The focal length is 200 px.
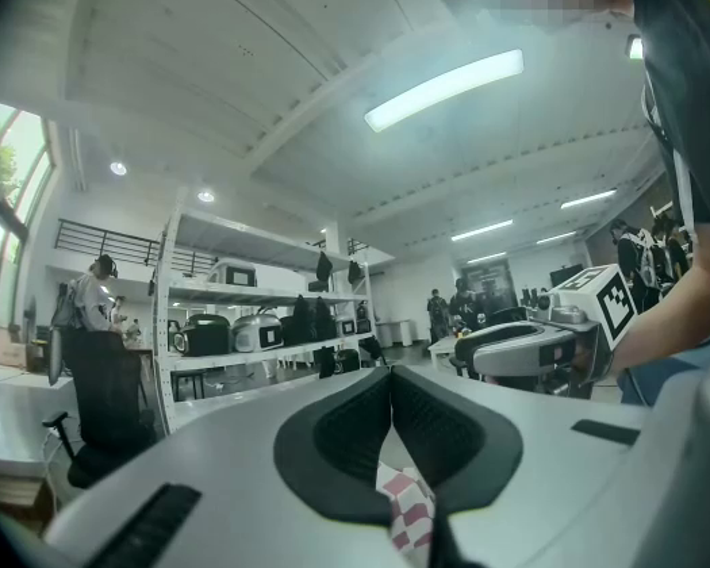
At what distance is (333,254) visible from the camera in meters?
2.053

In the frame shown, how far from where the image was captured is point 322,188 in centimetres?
255.7

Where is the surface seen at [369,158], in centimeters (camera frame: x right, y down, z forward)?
(14.0, -142.3, 207.6)

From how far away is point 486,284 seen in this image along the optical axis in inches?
228.55

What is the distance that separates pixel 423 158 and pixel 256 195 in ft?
6.639

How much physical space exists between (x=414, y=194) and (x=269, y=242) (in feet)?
7.259

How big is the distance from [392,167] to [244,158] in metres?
1.688

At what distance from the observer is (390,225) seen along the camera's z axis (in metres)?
3.733

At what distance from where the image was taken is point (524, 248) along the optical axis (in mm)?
4997

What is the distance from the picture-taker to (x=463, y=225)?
12.737 ft

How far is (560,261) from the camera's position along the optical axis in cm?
460.2

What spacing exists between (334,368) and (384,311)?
4.301 meters

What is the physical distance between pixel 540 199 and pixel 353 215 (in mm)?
3661

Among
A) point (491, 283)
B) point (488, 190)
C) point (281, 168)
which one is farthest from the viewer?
point (491, 283)

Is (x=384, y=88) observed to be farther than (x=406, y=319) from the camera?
No

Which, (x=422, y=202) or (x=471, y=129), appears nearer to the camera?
(x=471, y=129)

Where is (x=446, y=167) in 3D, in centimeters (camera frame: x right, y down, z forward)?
(114.9, -150.4, 219.6)

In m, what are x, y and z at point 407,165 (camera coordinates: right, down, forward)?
(0.616, -1.449, 2.194)

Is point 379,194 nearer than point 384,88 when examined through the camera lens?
No

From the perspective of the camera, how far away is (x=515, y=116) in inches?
51.57

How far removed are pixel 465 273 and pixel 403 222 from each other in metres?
3.701

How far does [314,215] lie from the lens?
276.4cm

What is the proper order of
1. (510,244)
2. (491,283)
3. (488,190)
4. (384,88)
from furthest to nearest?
(491,283) → (510,244) → (488,190) → (384,88)
